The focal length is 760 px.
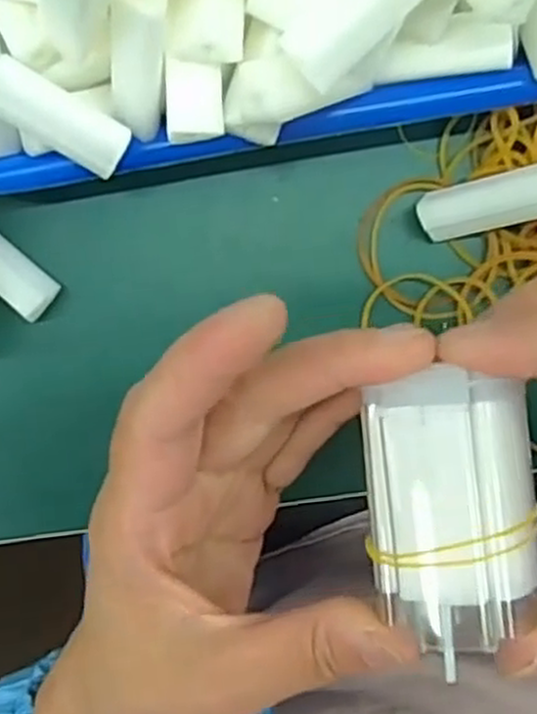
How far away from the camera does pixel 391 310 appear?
0.959 feet

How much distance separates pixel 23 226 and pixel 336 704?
217 mm

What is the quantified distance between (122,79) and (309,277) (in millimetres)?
97

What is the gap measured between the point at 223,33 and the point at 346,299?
104mm

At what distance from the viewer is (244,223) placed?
29.3cm

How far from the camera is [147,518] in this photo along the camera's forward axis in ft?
0.603

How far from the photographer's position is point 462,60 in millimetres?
256

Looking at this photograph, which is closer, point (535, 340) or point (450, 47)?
point (535, 340)

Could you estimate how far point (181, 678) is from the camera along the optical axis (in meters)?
0.195

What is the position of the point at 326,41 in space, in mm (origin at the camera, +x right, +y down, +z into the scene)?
(16, -89, 224)

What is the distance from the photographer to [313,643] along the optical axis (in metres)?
0.186

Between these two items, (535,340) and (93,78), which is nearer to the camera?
(535,340)

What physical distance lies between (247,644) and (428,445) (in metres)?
0.070

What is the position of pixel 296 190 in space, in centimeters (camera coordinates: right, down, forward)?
(1.0, -6.2, 29.5)

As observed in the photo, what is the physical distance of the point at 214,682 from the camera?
19.1 cm

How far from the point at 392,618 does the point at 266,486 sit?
0.199 ft

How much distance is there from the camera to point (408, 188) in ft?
0.945

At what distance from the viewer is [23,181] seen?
267mm

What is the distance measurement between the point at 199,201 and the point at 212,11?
0.076m

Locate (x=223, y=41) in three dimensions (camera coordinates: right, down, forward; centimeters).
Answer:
(-1.4, -9.5, 23.8)
